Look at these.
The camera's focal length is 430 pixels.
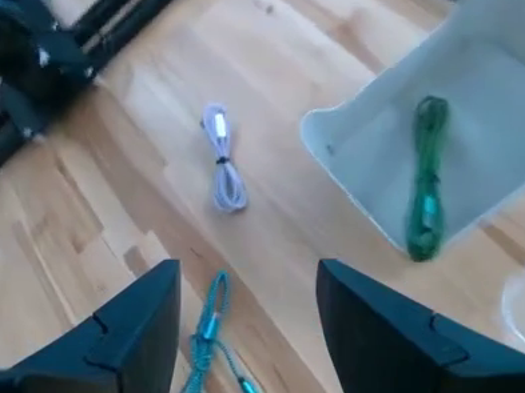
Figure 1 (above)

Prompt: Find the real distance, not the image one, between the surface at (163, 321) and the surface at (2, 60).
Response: 18.1 inches

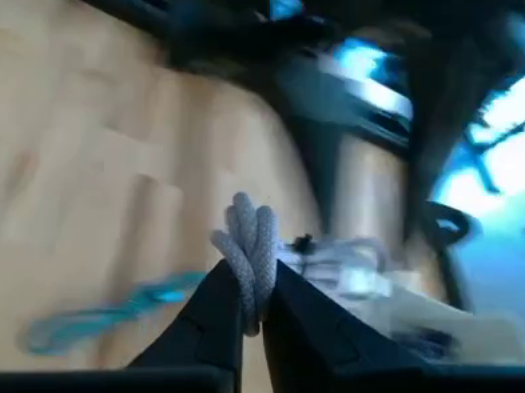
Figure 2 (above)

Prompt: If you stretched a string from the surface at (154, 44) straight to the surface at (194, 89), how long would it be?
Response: 3.1 inches

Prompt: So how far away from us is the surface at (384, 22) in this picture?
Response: 6.1 inches

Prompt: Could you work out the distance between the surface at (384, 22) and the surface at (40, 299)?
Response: 11.0 inches

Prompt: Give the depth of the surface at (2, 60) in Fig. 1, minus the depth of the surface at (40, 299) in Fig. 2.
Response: 5.2 inches

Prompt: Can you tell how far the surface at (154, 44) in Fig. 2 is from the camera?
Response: 20.9 inches

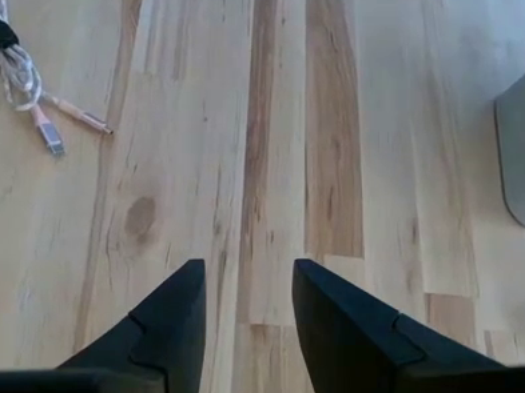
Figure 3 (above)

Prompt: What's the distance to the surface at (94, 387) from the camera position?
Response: 1.3 inches

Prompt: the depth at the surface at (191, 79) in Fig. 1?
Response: 19.1 inches

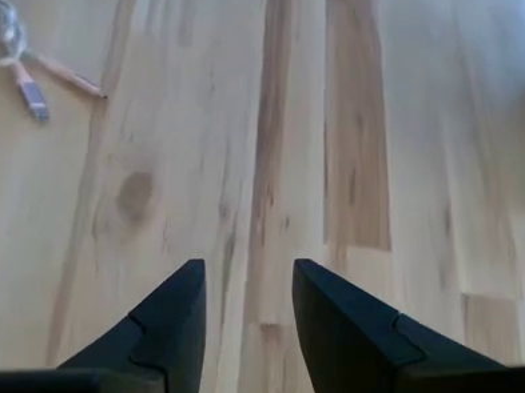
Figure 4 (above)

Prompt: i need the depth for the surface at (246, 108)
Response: 10.7 inches

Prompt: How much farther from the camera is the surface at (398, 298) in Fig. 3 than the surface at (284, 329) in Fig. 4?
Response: 2.9 inches

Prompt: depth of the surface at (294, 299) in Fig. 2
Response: 3.2 inches

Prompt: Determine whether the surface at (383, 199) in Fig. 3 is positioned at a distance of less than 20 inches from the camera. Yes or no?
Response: Yes

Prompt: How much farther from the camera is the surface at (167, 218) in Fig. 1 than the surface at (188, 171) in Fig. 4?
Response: 7.8 inches

